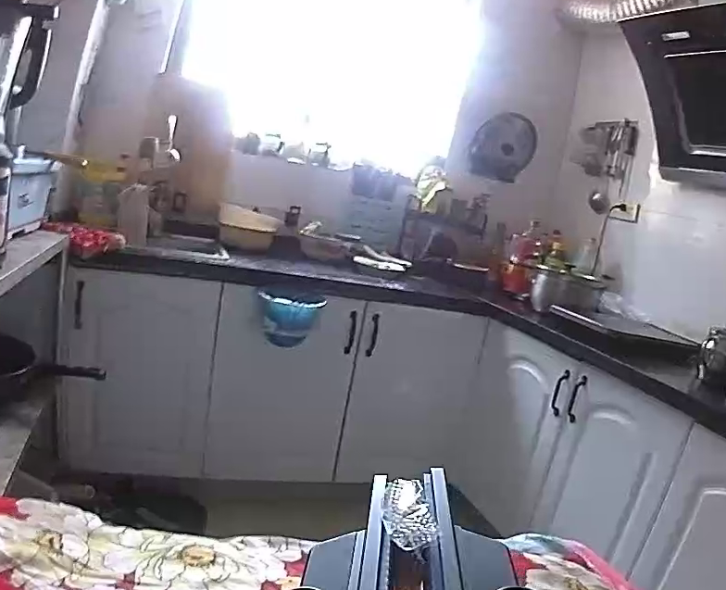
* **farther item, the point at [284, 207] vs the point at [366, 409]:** The point at [284, 207]
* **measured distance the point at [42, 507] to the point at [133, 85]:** 1.6 meters
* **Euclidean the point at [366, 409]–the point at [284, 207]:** 0.8 meters
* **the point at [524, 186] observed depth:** 2.3 meters
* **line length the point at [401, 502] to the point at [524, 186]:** 2.4 meters
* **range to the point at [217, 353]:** 1.5 meters
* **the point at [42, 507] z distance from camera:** 0.5 meters
